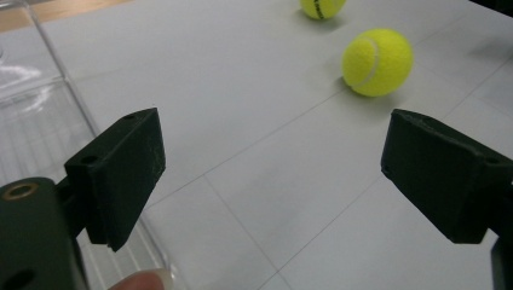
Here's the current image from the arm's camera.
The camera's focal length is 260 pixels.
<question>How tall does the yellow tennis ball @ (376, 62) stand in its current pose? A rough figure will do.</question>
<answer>Approximately 64 millimeters.</answer>
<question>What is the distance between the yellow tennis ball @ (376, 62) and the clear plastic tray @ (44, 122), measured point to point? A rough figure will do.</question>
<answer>Approximately 307 millimeters.</answer>
